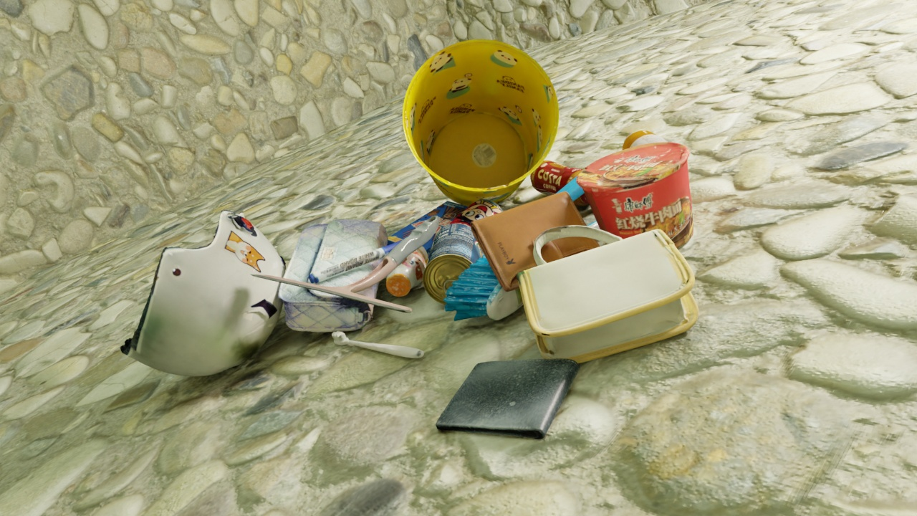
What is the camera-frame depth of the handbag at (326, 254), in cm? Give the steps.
Edge pixels: (333, 221), (333, 331)
Actual size parallel to the image plane ≈ 16.2 cm
Size in pixels = 331 - 221 = 110 px
Focal length ≈ 660 px
Depth = focal length * actual size / size in pixels = 660 * 16.2 / 110 = 97.2 cm
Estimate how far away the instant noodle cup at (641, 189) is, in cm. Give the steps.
Edge pixels: (577, 180), (689, 180)
Actual size parallel to the image plane ≈ 14.1 cm
Size in pixels = 689 - 577 = 112 px
Depth = focal length * actual size / size in pixels = 660 * 14.1 / 112 = 83.1 cm
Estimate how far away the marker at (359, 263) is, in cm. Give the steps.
Edge pixels: (308, 278), (397, 244)
Actual size parallel to the image plane ≈ 13.3 cm
Size in pixels = sqrt((397 - 308)^2 + (278 - 244)^2) = 95 px
Depth = focal length * actual size / size in pixels = 660 * 13.3 / 95 = 92.4 cm
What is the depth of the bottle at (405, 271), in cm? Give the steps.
Edge pixels: (389, 293), (428, 254)
Actual size parallel to the image plane ≈ 8.0 cm
Size in pixels = sqrt((428 - 389)^2 + (293 - 254)^2) = 55 px
Depth = focal length * actual size / size in pixels = 660 * 8.0 / 55 = 96.0 cm
